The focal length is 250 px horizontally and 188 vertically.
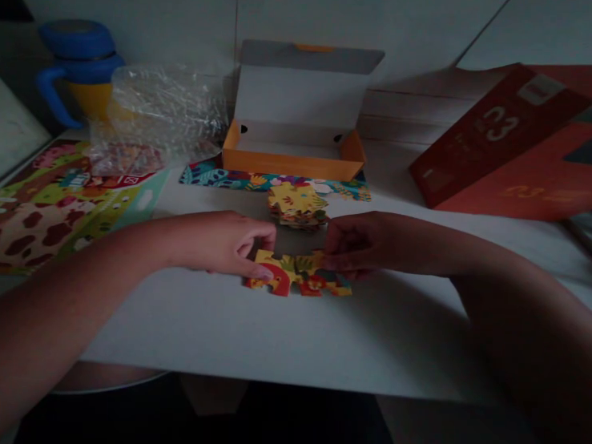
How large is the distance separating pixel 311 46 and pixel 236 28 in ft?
0.40

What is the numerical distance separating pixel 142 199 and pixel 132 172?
0.251 ft

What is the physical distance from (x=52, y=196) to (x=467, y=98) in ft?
2.27

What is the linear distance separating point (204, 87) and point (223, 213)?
29.8 centimetres

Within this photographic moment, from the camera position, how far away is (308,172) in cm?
41.7

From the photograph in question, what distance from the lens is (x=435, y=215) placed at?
1.372ft

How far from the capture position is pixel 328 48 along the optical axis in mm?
352

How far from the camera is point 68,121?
312mm

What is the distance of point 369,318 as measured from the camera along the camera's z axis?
309 millimetres

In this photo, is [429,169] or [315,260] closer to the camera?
[315,260]

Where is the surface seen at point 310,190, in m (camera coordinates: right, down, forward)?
(0.018, -0.057, 0.336)

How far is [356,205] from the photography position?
409mm

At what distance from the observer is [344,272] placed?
302 millimetres

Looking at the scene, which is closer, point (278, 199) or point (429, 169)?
point (278, 199)

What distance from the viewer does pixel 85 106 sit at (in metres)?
0.31

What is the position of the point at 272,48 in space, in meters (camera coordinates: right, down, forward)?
(-0.033, -0.361, 0.343)

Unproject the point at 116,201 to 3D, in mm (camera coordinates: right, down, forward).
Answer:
(-261, -38, 316)

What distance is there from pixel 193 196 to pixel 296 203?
16.0 centimetres

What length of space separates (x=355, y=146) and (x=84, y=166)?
476 mm

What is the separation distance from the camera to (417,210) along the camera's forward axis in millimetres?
419
